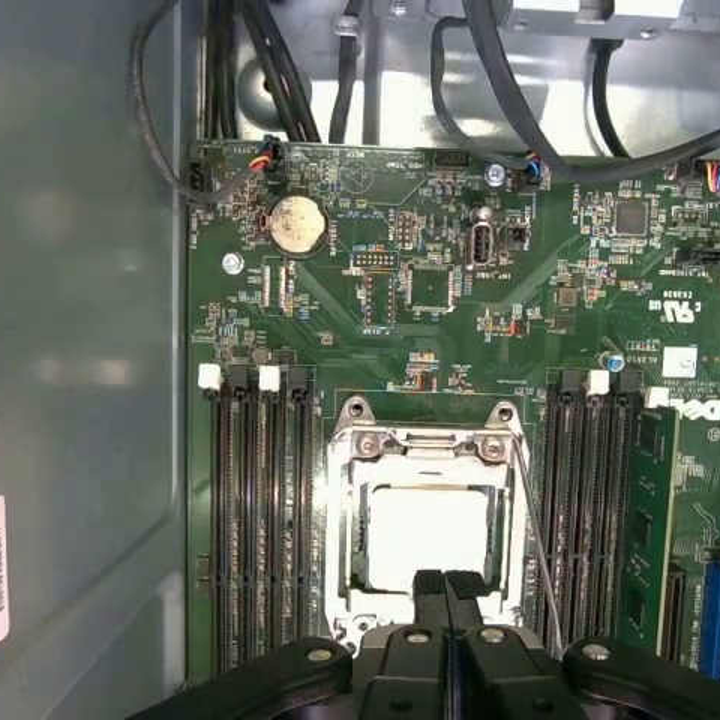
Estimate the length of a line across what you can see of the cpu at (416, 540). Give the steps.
Physical size ≈ 4.5 cm
Endpoints: (365, 540), (486, 540)
Apparent size = 486 - 365 = 121 px
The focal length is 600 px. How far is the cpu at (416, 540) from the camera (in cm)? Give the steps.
Distance = focal length · physical size / apparent size = 600 · 4.5 / 121 = 22.3 cm
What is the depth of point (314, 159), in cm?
21.8
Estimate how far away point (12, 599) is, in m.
0.125
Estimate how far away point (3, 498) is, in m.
0.121
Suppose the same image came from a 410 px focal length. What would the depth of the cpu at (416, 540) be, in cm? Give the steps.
Distance = focal length · physical size / apparent size = 410 · 4.5 / 121 = 15.2 cm
